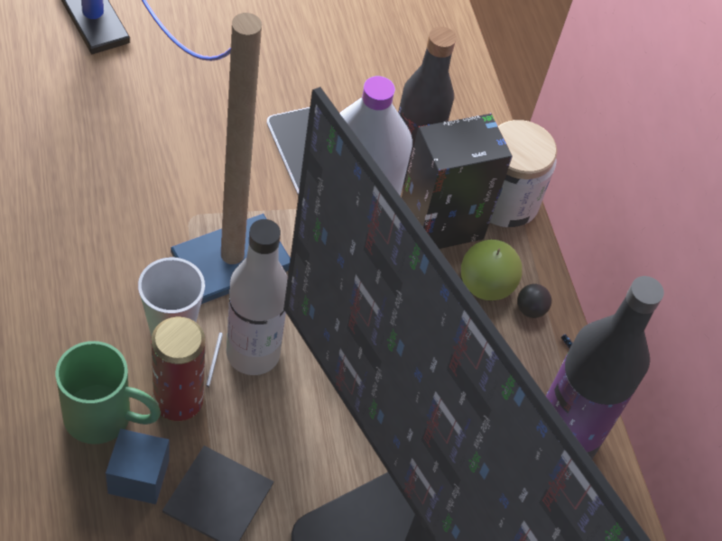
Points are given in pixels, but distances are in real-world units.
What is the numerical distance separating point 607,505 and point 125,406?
0.61 meters

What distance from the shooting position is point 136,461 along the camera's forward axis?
127.9cm

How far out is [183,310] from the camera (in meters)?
1.33

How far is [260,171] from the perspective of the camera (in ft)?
5.12

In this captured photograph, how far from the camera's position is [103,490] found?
131.1cm

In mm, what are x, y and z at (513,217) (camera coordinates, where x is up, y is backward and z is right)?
(63, -1534, 183)

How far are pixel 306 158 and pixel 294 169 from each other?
0.47 meters

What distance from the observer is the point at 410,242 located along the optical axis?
968mm

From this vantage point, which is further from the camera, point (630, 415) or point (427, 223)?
point (630, 415)

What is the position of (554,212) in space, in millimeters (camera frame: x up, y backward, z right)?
(101, -2227, 335)

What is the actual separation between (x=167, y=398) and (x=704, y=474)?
0.84m

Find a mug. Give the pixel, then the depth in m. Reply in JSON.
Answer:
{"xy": [95, 381], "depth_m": 1.365}

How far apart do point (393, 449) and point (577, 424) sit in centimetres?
23.3

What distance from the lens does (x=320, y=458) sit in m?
1.36

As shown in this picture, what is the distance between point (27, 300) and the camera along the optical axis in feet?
4.67

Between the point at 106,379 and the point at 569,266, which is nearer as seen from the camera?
the point at 106,379

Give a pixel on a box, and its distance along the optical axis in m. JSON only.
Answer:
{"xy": [457, 178], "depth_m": 1.409}

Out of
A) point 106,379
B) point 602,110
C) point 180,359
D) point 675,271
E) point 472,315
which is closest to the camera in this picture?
point 472,315

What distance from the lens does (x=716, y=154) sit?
1.66 m
